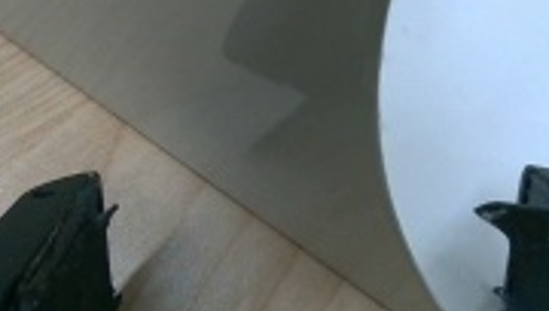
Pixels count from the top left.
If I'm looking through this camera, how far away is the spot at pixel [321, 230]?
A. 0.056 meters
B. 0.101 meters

B. 0.101 meters

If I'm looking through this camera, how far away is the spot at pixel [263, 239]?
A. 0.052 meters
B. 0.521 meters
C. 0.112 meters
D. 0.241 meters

C. 0.112 meters

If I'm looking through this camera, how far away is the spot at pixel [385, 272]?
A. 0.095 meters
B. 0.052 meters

A. 0.095 meters

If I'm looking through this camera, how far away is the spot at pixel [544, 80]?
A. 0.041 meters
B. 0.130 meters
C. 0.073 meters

B. 0.130 meters

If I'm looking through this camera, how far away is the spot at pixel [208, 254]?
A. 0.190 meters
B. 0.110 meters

B. 0.110 meters

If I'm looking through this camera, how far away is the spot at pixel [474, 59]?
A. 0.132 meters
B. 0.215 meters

A. 0.132 meters

